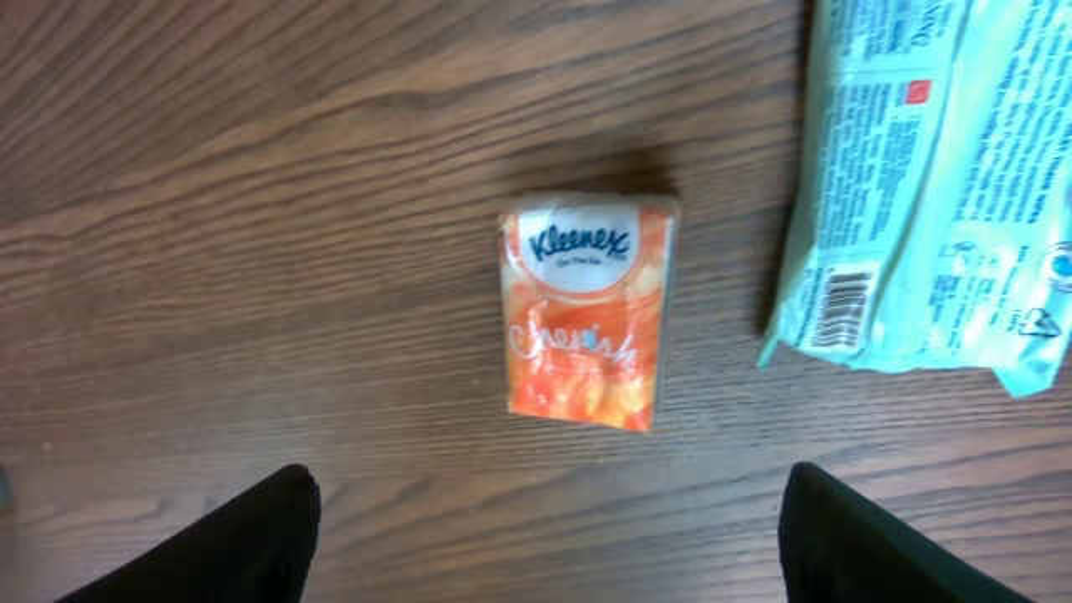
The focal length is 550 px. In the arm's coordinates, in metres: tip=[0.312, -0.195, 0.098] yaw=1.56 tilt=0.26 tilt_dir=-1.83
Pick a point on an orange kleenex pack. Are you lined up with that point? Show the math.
Orange kleenex pack: pixel (587, 257)
Where the gripper would land: (599, 323)
Offset right in the image: about -0.004 m
Offset up in the image: about 0.020 m
Image right, in the arm's axes = (cos(yaw), sin(yaw)) = (cos(1.56), sin(1.56)) = (0.011, 1.000)
Image up, in the arm's axes = (-sin(yaw), cos(yaw)) = (-1.000, 0.011)
Move = offset right * image right + offset up * image up = -0.004 * (0.011, 1.000) + 0.020 * (-1.000, 0.011) = (-0.020, -0.004) m
New position = tip + move = (0.312, -0.195) + (-0.020, -0.004) = (0.292, -0.199) m
Distance to move = sqrt((-0.020)^2 + (-0.004)^2) = 0.02040 m
Lined up (within 0.02 m)? 0.02040 >= 0.02, so no
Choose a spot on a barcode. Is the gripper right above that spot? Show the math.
Barcode: pixel (846, 290)
Where the gripper would land: (599, 323)
Offset right in the image: about 0.066 m
Offset up in the image: about 0.015 m
Image right, in the arm's axes = (cos(yaw), sin(yaw)) = (cos(1.56), sin(1.56)) = (0.011, 1.000)
Image up, in the arm's axes = (-sin(yaw), cos(yaw)) = (-1.000, 0.011)
Move = offset right * image right + offset up * image up = 0.066 * (0.011, 1.000) + 0.015 * (-1.000, 0.011) = (-0.014, 0.066) m
New position = tip + move = (0.312, -0.195) + (-0.014, 0.066) = (0.298, -0.129) m
Distance to move = sqrt((-0.014)^2 + 0.066^2) = 0.067 m
Lined up (within 0.02 m)? 0.067 >= 0.02, so no
